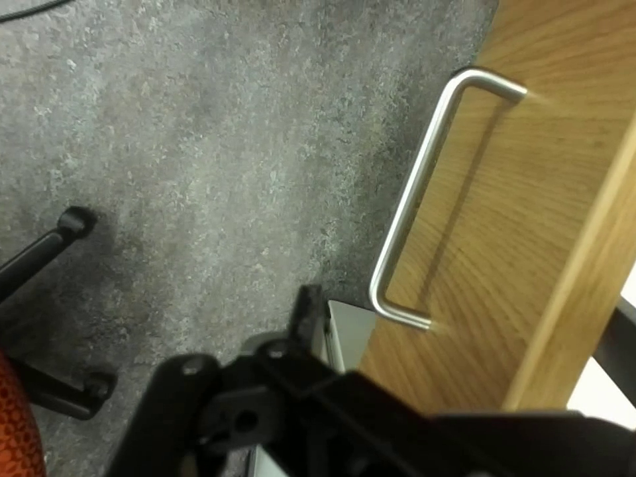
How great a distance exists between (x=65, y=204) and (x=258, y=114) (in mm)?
405

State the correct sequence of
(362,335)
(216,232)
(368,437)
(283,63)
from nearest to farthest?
(368,437) < (362,335) < (283,63) < (216,232)

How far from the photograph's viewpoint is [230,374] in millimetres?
116

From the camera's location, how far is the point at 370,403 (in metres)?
0.089

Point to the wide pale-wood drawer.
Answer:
(622, 218)

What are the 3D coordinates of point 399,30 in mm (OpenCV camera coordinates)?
(151, -387, 893)

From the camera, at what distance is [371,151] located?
93.9 centimetres

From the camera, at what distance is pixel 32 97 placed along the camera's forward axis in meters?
0.919

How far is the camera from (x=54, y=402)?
955mm

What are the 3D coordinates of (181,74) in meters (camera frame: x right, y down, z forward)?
(-0.248, -0.300, 0.911)

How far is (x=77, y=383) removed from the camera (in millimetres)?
1052

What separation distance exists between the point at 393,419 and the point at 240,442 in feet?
0.158

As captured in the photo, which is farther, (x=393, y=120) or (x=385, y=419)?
(x=393, y=120)

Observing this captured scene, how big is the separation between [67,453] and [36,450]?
554 millimetres

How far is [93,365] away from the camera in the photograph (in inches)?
41.08

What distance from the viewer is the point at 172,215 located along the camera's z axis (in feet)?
3.186

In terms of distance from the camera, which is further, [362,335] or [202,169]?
[202,169]

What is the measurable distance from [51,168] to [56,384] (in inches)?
16.10
